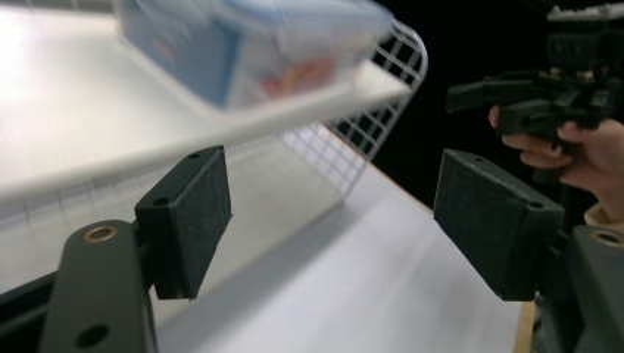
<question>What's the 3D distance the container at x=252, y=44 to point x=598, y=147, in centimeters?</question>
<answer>32.2 centimeters.</answer>
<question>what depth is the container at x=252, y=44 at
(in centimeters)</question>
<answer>18.3 centimeters.</answer>
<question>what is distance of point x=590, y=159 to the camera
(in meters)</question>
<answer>0.307 meters.</answer>
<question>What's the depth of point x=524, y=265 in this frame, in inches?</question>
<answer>2.9 inches.</answer>
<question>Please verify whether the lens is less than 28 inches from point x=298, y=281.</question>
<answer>Yes.</answer>
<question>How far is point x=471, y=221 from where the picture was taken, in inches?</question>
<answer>3.5 inches.</answer>
